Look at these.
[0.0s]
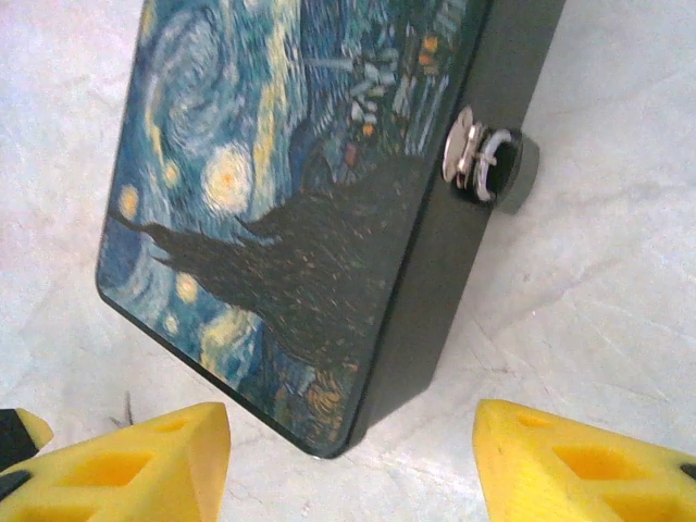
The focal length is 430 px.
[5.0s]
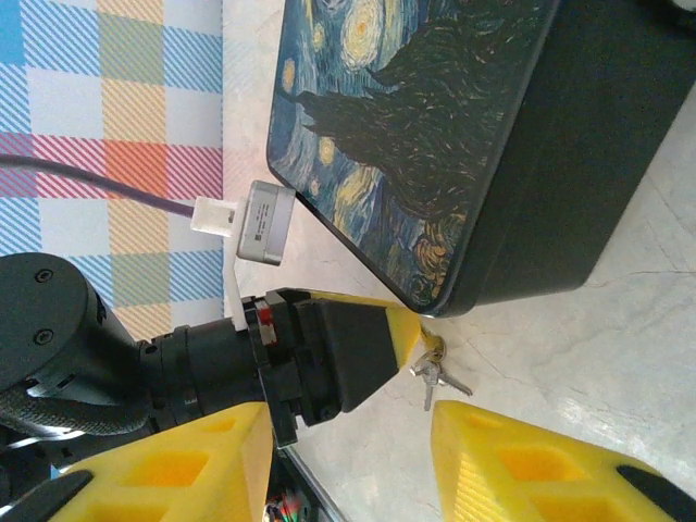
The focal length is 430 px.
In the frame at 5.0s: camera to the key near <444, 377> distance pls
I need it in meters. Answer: roughly 0.269m
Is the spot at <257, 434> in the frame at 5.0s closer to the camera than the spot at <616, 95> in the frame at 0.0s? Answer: yes
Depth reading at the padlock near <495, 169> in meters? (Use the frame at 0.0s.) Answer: roughly 0.163m
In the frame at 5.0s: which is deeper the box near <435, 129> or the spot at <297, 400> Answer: the spot at <297, 400>
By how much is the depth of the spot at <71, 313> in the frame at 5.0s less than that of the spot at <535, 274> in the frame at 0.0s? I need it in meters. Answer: 0.037m
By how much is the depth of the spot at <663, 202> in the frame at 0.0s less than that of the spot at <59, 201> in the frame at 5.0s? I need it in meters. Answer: 0.448m
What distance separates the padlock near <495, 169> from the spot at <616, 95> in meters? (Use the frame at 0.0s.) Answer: roughly 0.067m
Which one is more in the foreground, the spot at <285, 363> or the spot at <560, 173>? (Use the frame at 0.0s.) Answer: the spot at <285, 363>
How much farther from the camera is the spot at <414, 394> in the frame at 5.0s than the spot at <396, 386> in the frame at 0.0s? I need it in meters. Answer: 0.119m
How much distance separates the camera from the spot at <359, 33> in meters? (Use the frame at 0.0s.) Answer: roughly 0.145m
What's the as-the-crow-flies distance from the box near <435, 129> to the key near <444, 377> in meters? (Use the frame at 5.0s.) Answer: roughly 0.176m
